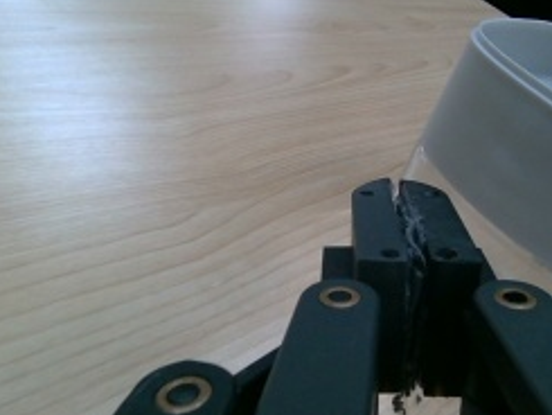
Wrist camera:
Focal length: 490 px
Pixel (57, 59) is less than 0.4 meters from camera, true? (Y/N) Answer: Y
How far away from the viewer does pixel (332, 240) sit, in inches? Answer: 8.1 inches, roughly.
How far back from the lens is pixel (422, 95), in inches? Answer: Pixel (422, 95) sits about 13.1 inches away.
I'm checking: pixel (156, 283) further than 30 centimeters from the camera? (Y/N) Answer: N
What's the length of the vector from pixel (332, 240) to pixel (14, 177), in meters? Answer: ~0.122 meters
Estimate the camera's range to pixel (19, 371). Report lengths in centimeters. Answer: 14.3 centimeters from the camera.
